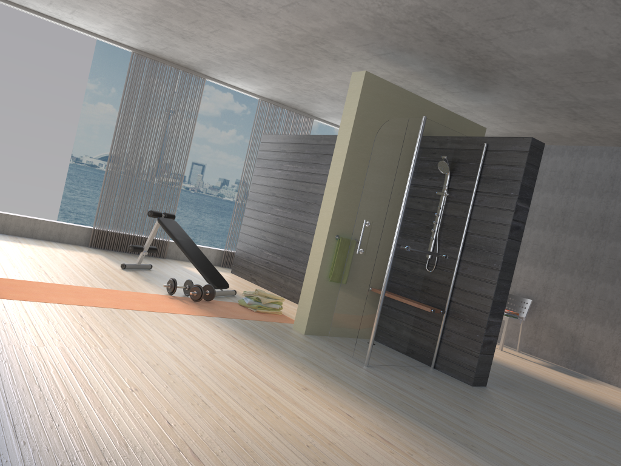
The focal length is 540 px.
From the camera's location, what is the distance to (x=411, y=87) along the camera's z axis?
19.8 ft

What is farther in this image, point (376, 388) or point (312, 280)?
point (312, 280)

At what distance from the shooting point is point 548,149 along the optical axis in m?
7.25

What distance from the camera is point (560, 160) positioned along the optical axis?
7.09 m

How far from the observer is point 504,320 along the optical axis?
734 cm

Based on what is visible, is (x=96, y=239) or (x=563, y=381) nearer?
(x=563, y=381)

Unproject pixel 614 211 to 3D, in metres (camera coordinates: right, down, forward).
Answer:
(3.63, -0.26, 6.44)

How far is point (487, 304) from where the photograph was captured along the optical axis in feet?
14.9

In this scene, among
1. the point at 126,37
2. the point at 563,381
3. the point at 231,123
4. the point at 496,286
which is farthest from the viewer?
the point at 231,123

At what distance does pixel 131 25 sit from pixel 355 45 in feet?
9.15

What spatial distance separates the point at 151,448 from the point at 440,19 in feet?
11.6

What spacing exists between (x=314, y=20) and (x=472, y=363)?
3256 millimetres

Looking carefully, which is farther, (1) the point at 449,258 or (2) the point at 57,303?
(1) the point at 449,258

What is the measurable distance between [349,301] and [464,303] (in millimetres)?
1021

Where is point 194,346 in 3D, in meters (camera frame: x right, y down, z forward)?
(-0.82, 0.80, 3.81)

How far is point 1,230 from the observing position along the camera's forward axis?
678cm

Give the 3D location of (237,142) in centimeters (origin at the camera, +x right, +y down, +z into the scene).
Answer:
(-500, -616, 3681)

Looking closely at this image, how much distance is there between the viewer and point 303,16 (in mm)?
4682

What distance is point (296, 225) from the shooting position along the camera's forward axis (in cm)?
697

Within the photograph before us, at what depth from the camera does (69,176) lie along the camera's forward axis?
118 feet

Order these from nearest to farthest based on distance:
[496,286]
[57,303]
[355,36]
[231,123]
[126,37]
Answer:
1. [57,303]
2. [496,286]
3. [355,36]
4. [126,37]
5. [231,123]

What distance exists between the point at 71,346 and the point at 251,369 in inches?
44.1

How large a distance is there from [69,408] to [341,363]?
2305mm
